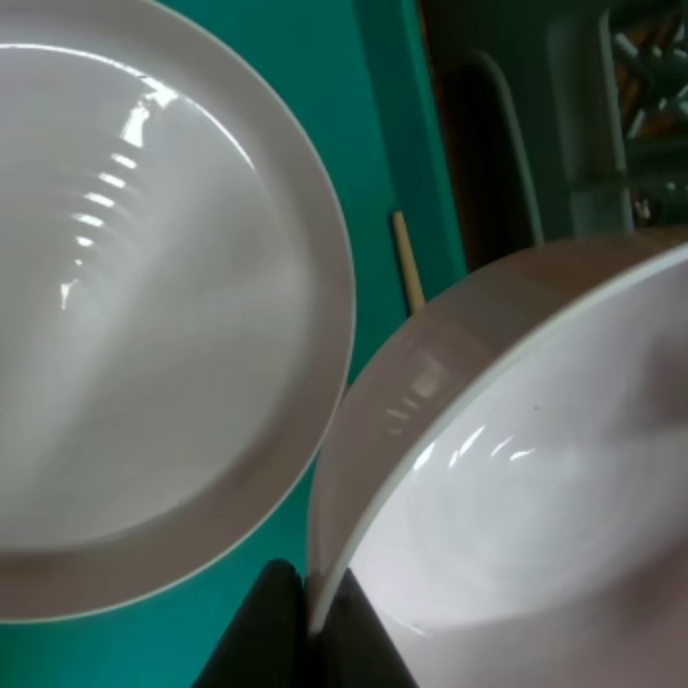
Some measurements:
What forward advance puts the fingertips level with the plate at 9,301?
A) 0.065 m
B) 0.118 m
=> B) 0.118 m
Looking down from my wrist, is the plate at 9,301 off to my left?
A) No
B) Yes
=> B) Yes
